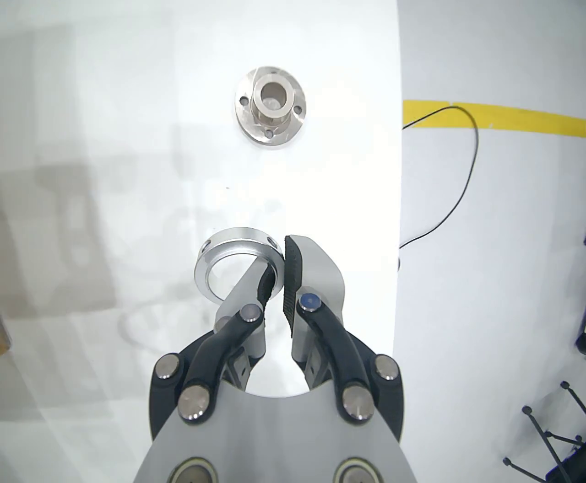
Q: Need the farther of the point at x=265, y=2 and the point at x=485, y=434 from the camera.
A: Between the point at x=265, y=2 and the point at x=485, y=434, the one lying at greater depth is the point at x=485, y=434.
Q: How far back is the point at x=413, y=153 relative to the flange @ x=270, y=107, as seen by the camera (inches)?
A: Measured from the camera, the point at x=413, y=153 sits behind the flange @ x=270, y=107 by 24.7 inches.
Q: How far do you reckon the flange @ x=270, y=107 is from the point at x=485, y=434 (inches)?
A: Straight-line distance, the flange @ x=270, y=107 to the point at x=485, y=434: 79.3 inches.
